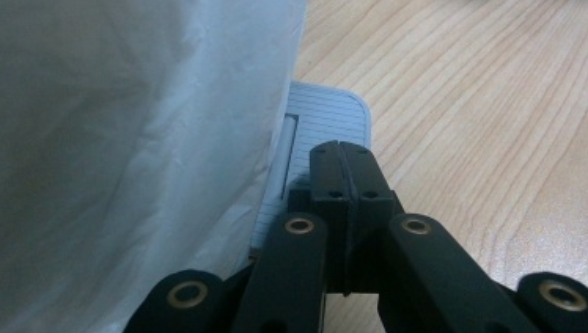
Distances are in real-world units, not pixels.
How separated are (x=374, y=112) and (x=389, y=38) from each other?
0.175 ft

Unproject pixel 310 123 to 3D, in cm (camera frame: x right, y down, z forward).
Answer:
(0.7, -1.7, 13.5)

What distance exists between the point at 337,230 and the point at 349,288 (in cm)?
1.6

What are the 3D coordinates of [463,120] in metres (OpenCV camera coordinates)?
(0.072, -0.020, 0.142)

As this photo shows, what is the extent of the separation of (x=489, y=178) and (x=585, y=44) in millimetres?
102

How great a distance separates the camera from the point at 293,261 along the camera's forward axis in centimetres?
6.1

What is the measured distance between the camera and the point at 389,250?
2.69 inches

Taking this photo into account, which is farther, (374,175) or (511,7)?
(511,7)

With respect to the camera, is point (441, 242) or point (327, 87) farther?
point (327, 87)

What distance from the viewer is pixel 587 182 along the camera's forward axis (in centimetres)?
12.1

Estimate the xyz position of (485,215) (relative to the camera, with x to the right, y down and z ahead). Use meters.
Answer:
(0.067, 0.017, 0.118)

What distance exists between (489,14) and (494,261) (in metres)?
0.142

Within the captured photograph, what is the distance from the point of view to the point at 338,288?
84mm

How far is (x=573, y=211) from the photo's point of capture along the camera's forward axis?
0.116 metres

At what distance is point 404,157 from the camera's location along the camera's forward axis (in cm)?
13.4

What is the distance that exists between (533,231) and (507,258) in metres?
0.015

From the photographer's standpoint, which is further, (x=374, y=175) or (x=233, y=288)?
(x=374, y=175)

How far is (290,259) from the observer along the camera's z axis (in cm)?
6.1

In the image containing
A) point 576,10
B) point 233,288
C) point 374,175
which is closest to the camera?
point 233,288

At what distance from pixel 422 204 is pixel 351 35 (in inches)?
4.10

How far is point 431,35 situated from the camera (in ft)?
0.575

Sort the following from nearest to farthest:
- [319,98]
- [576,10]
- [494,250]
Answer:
1. [494,250]
2. [319,98]
3. [576,10]

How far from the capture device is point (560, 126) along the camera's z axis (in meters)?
0.136
